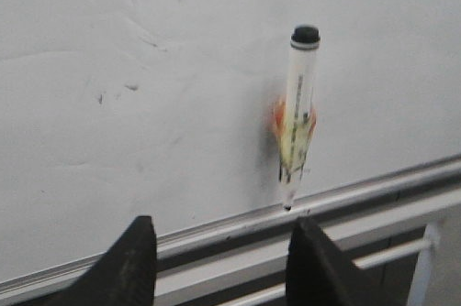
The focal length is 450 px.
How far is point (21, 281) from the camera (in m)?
0.293
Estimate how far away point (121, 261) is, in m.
0.087
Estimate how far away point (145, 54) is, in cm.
23.7
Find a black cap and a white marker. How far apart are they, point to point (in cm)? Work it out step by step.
Black cap: at (304, 33), depth ≈ 23.3 cm
White marker: at (294, 122), depth ≈ 26.1 cm
Gap across the image ≈ 4.6 cm
Depth gap = 26.1 - 23.3 = 2.8 cm
Distance = sqrt(gap across the image^2 + depth gap^2) = sqrt(4.6^2 + 2.8^2) = 5.4 cm
